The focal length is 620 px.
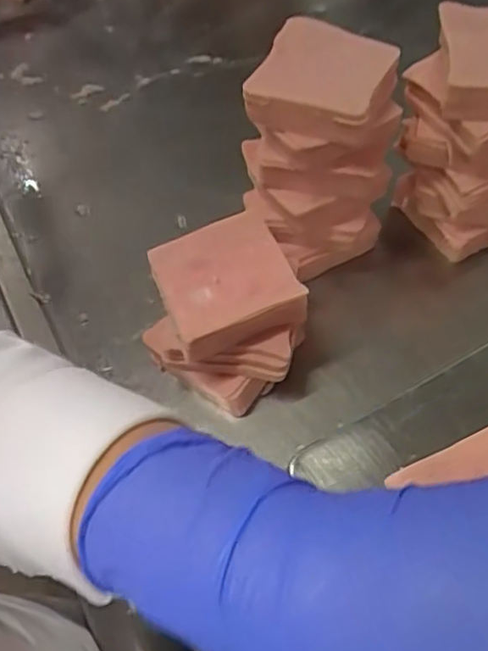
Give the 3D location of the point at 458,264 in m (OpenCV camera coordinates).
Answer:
(0.194, -0.055, 0.556)

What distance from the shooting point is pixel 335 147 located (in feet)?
1.478

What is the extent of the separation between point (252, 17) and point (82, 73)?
0.773 feet

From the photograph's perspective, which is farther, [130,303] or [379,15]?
[379,15]

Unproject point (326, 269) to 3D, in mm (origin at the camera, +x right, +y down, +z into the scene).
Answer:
(73, -49, 548)

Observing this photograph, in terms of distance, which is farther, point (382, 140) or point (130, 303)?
point (130, 303)

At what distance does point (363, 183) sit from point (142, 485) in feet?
1.185

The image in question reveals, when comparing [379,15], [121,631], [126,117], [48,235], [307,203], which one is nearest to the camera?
[121,631]

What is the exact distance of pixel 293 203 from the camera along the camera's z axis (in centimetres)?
49.8

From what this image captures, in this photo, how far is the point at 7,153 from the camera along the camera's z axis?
68.7 centimetres

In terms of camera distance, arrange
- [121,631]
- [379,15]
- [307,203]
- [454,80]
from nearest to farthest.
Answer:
[121,631]
[454,80]
[307,203]
[379,15]

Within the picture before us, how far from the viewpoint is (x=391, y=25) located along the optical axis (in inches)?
29.29

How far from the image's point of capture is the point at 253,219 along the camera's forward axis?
47.5cm

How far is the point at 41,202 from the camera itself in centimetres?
62.1

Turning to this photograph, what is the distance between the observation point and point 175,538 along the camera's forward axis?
6.23 inches

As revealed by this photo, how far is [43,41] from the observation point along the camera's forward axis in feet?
2.604

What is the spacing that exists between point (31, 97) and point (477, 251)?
1.730 ft

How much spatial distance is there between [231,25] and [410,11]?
0.743 ft

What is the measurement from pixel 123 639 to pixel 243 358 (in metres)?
0.199

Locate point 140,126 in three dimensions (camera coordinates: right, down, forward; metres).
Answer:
(-0.112, -0.215, 0.682)

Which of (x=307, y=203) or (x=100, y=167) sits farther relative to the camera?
(x=100, y=167)

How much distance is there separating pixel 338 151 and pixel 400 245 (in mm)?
158

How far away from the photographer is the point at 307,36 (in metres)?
0.459
